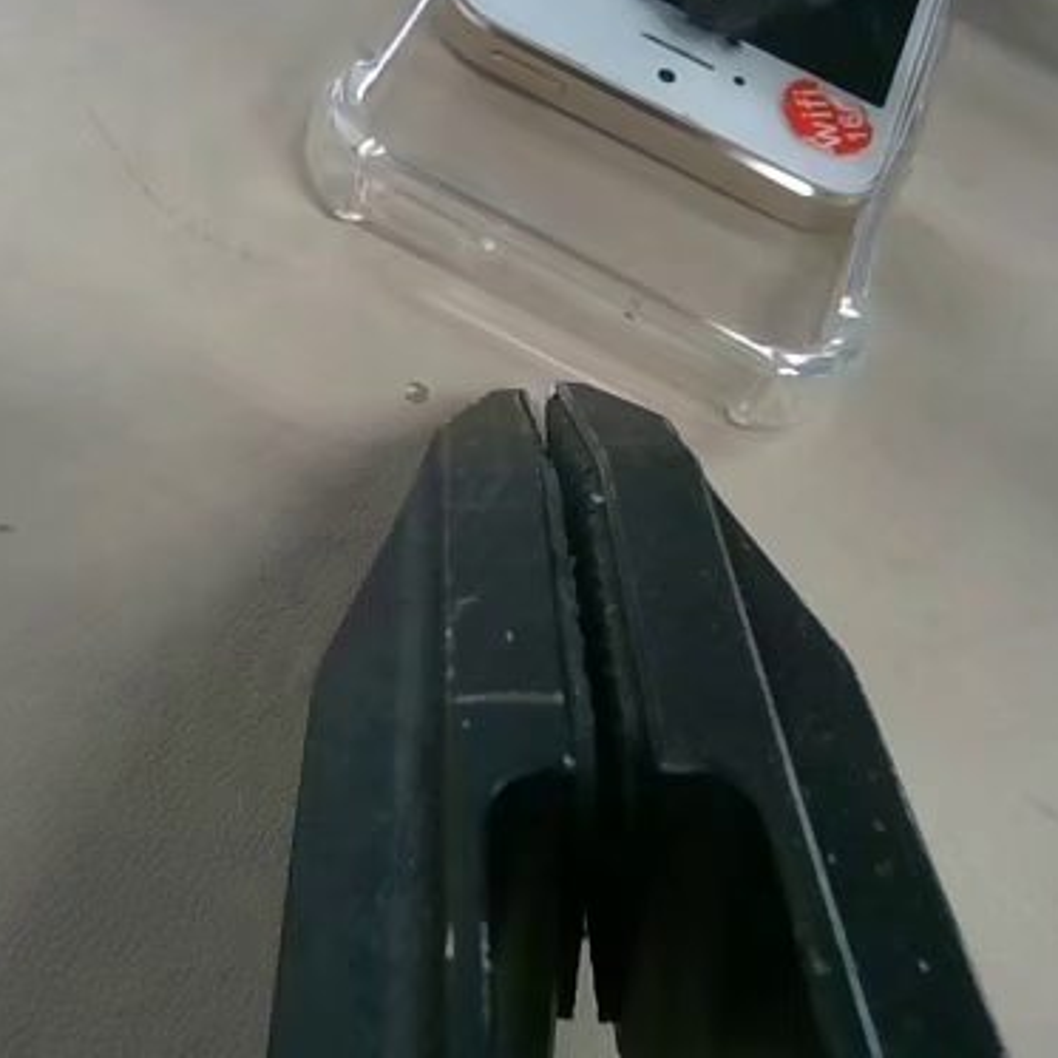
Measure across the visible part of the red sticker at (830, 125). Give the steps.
Actual size ≈ 1.1 cm
Endpoints: (783, 94), (866, 149)
Apparent size = √((866 − 783)² + (149 − 94)²) = 100 px
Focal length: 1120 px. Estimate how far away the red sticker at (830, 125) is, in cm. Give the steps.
Distance = focal length × actual size ÷ apparent size = 1120 × 1.1 ÷ 100 = 12.3 cm
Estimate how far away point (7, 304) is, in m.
0.102
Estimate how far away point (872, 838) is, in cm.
5.5
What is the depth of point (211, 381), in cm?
10.5
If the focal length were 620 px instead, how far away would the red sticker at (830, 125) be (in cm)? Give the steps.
Distance = focal length × actual size ÷ apparent size = 620 × 1.1 ÷ 100 = 6.8 cm
